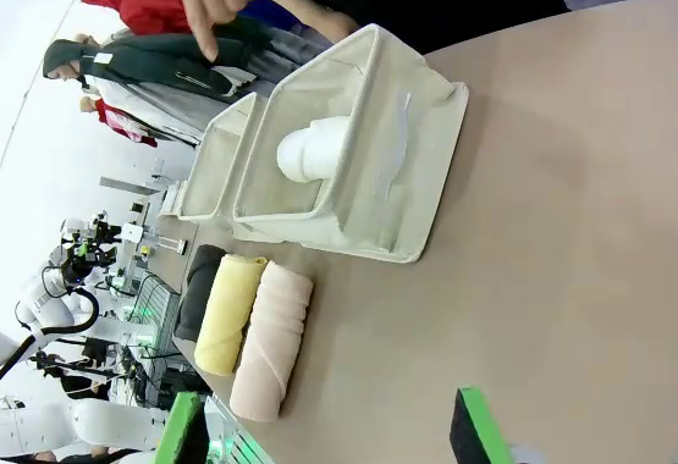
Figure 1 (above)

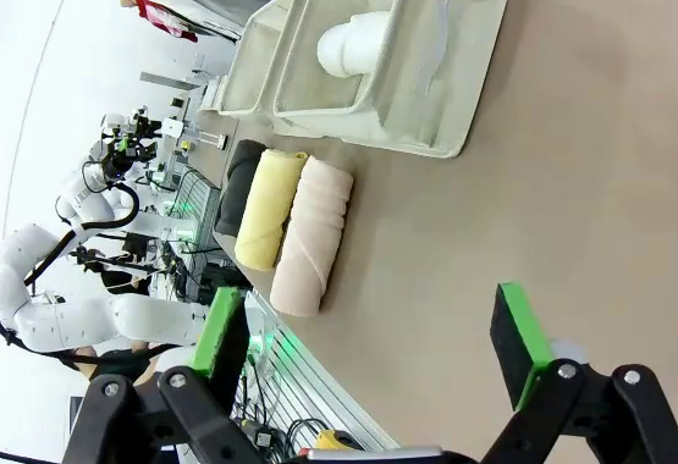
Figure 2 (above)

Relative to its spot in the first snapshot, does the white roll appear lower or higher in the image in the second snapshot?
higher
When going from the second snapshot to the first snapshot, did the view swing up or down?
up
